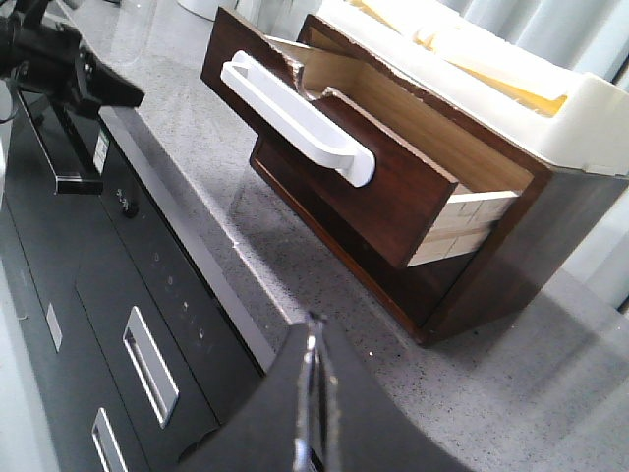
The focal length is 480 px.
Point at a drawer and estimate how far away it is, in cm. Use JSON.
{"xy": [448, 177], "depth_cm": 31.7}
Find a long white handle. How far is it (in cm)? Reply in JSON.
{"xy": [309, 130], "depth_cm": 40.1}
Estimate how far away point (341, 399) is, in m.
0.079
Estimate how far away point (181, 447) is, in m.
0.596
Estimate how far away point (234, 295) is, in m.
0.497
